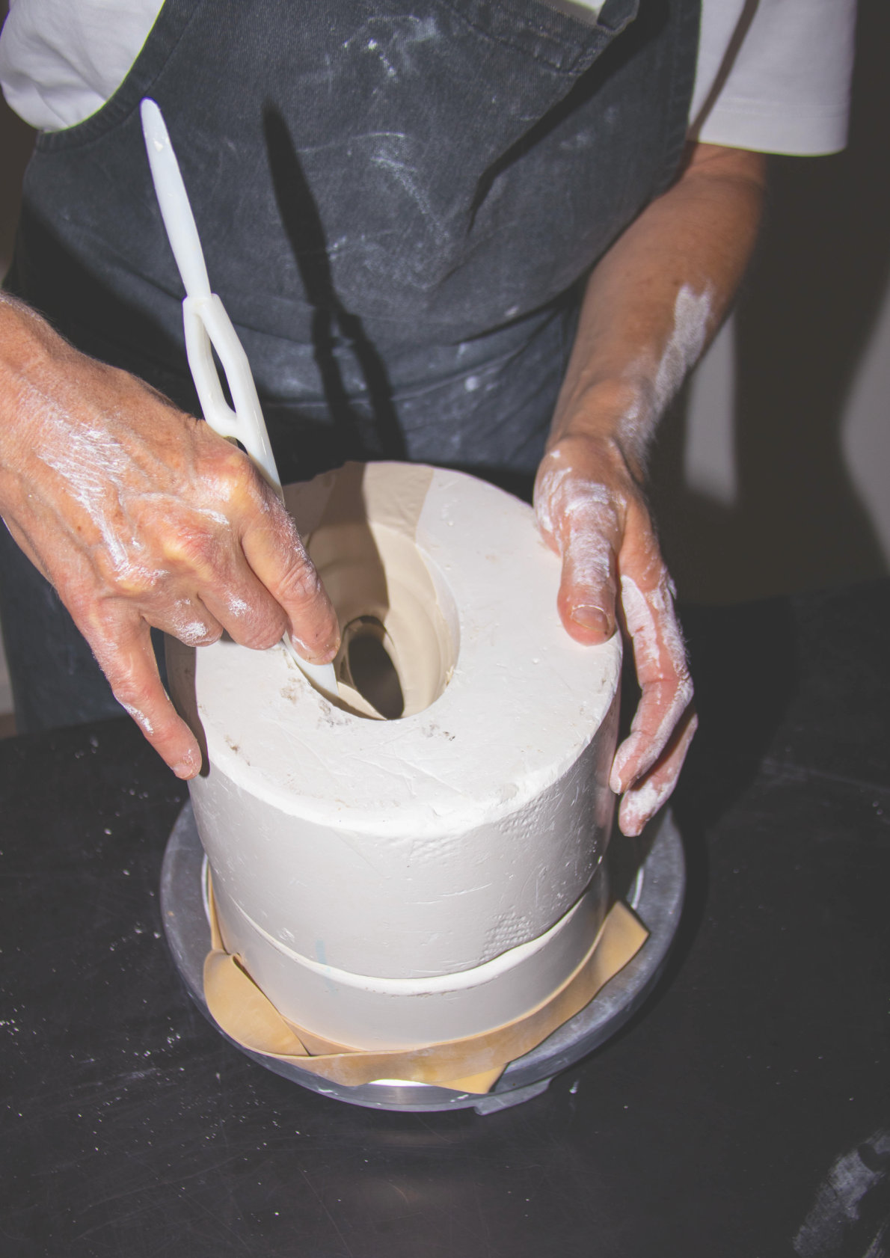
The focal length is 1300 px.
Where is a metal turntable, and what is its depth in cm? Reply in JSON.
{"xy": [524, 1075], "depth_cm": 60.4}
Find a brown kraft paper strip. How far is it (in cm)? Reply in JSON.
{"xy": [412, 1063], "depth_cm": 59.3}
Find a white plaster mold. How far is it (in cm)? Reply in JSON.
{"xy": [414, 795], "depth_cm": 52.7}
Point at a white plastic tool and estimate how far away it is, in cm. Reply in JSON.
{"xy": [217, 339], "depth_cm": 51.5}
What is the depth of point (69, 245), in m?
0.699
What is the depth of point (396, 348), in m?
0.751
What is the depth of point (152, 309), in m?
0.700
